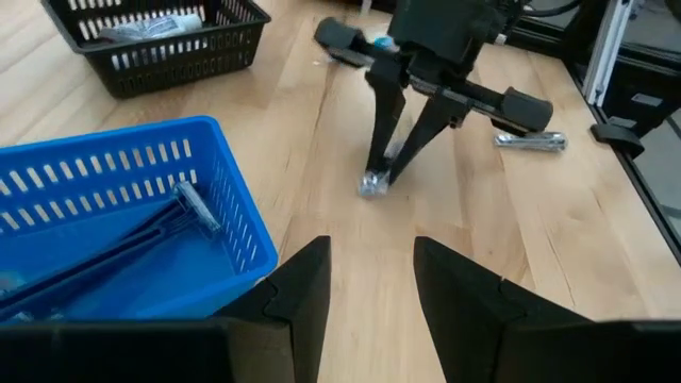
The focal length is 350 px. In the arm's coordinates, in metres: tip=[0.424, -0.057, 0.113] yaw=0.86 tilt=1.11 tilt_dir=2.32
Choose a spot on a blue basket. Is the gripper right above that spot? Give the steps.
Blue basket: pixel (86, 184)
Where the gripper would land: (318, 365)
Gap right in the picture ≈ -0.146 m
Gap up in the picture ≈ 0.081 m
Picture right, in the arm's axes = (cos(yaw), sin(yaw)) = (cos(0.86), sin(0.86)) = (0.652, 0.758)
Picture up, in the arm's axes = (-sin(yaw), cos(yaw)) = (-0.758, 0.652)
Move = gap right * picture right + gap up * picture up = -0.146 * (0.652, 0.758) + 0.081 * (-0.758, 0.652) = (-0.157, -0.058) m
Goal = tip + move = (0.424, -0.057) + (-0.157, -0.058) = (0.267, -0.115) m
Distance to move = sqrt((-0.157)^2 + (-0.058)^2) = 0.167 m
Lined up (within 0.02 m)? 0.167 >= 0.02, so no
